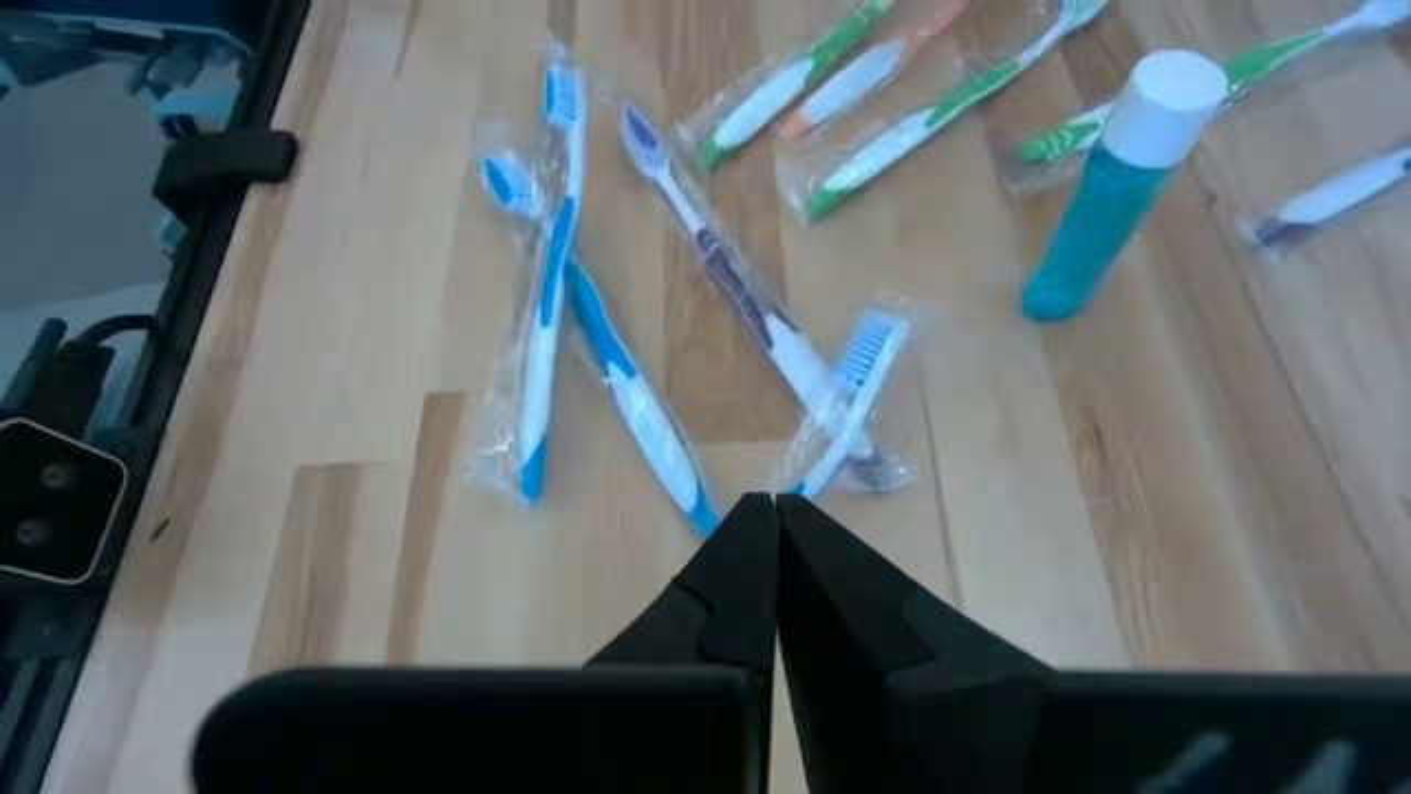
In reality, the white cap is 2.2 cm wide.
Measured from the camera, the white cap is 18.0 cm away.
